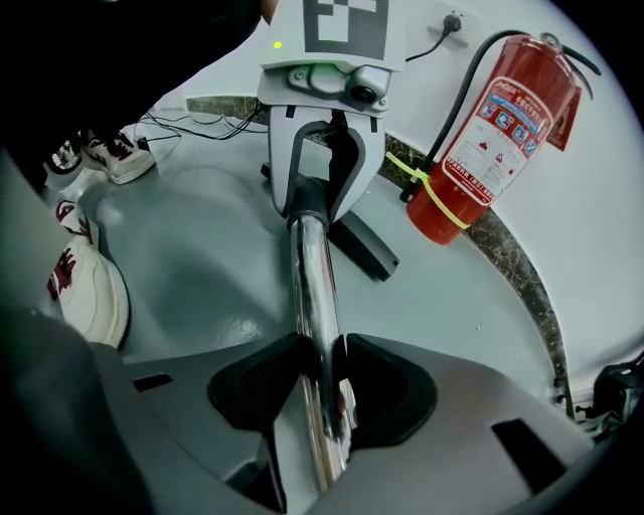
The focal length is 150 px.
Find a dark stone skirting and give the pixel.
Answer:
(522, 272)

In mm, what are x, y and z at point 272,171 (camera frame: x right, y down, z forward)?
(-44, -76, 120)

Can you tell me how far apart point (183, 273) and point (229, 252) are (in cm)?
6.4

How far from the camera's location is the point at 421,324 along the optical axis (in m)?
0.181

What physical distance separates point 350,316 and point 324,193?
142 millimetres

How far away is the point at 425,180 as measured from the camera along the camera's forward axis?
0.251 metres

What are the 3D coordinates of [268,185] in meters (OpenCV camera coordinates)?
(-0.097, -0.129, 0.247)

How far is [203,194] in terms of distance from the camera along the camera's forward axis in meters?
0.208

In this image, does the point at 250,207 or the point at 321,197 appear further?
the point at 250,207

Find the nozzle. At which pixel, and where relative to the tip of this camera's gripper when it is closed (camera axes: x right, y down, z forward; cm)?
(365, 247), offset (5.9, -6.5, 7.3)

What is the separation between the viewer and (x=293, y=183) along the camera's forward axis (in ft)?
0.430

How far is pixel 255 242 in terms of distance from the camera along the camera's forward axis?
18.8cm

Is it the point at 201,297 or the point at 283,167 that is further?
the point at 201,297

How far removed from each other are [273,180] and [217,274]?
12.3 cm

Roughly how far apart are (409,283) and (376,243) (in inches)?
3.38

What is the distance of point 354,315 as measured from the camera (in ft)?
0.559

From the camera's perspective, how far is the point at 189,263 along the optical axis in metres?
0.154

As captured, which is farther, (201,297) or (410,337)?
(410,337)

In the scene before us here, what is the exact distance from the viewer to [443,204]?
8.78 inches
